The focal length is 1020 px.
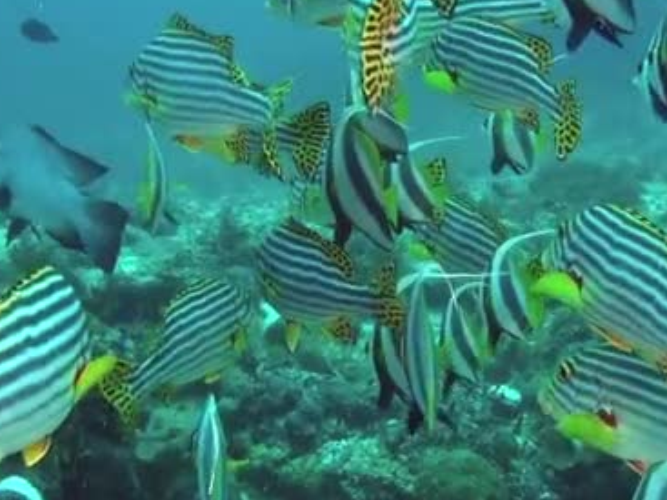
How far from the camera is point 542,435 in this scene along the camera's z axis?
6.83 meters

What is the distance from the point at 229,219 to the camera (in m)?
13.2

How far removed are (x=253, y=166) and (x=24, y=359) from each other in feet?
7.61

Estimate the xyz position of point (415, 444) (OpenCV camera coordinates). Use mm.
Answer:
(558, 1325, 6947)

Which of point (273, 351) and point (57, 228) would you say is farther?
point (273, 351)

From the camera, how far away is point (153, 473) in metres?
6.73

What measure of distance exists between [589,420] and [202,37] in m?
2.78

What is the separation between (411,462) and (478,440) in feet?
2.24

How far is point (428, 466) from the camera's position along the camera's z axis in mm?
6518

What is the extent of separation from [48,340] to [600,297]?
184 cm

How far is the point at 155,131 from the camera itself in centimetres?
545

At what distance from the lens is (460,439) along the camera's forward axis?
23.5 ft

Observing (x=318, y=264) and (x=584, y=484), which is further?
(x=584, y=484)

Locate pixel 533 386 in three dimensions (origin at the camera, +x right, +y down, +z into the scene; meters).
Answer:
(1.67, 1.14, 8.50)

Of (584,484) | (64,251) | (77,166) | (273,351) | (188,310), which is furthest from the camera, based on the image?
(64,251)

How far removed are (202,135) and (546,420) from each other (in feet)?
11.5

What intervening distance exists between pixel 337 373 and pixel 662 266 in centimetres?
563

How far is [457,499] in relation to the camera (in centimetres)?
630

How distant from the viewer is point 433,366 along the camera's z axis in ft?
12.9

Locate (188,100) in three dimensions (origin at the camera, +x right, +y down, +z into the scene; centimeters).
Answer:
(-72, -74, 505)

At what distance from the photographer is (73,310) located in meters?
3.32

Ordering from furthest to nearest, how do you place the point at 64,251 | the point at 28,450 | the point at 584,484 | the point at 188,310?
the point at 64,251 > the point at 584,484 > the point at 188,310 > the point at 28,450

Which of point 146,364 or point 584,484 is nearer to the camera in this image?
point 146,364
